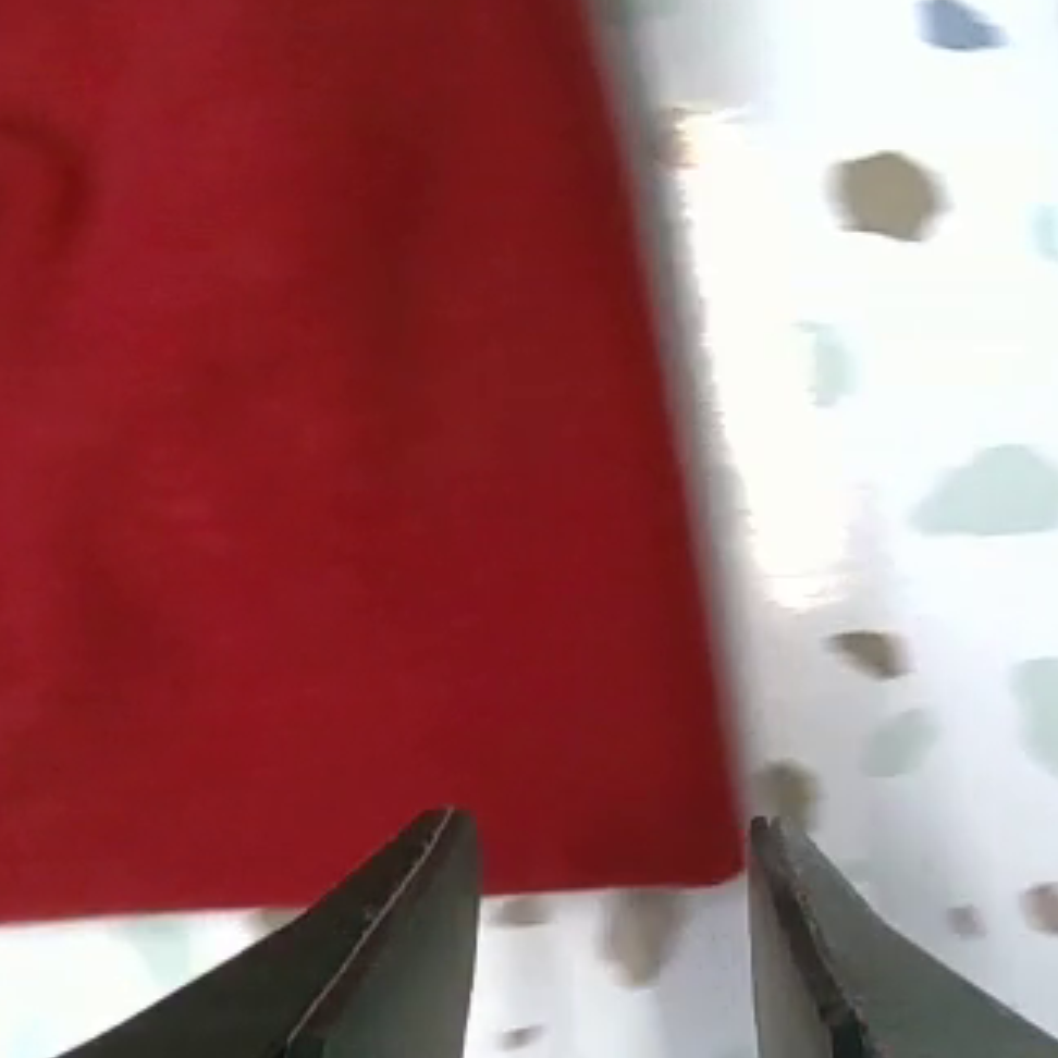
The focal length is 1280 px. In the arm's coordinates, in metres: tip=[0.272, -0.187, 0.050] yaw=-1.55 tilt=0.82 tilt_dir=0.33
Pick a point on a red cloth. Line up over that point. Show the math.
Red cloth: at (148, 475)
Where the gripper would land: (702, 781)
Error right in the image: about -0.086 m
Error up in the image: about 0.045 m
Image right, in the arm's axes = (cos(yaw), sin(yaw)) = (cos(-1.55), sin(-1.55)) = (0.021, -1.000)
Image up, in the arm's axes = (-sin(yaw), cos(yaw)) = (1.000, 0.021)
Move = error right * image right + error up * image up = -0.086 * (0.021, -1.000) + 0.045 * (1.000, 0.021) = (0.043, 0.087) m
Goal = tip + move = (0.272, -0.187) + (0.043, 0.087) = (0.315, -0.100) m
Length of the move = sqrt(0.043^2 + 0.087^2) = 0.097 m
Lined up before the move (within 0.02 m)? 0.097 >= 0.02, so no
